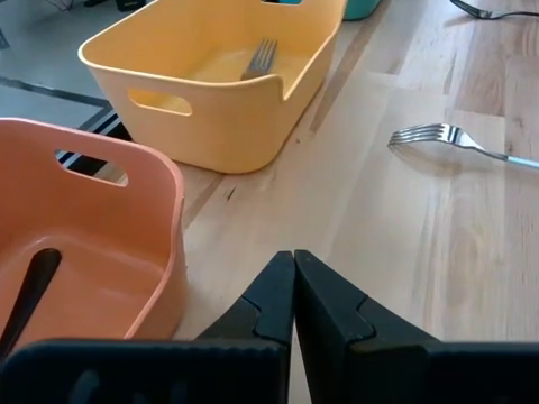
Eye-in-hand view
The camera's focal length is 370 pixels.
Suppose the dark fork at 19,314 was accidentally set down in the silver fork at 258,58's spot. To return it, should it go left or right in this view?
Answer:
left
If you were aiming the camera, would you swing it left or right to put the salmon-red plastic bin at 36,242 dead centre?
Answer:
left
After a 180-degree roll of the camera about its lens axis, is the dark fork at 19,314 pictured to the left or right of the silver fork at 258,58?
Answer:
right
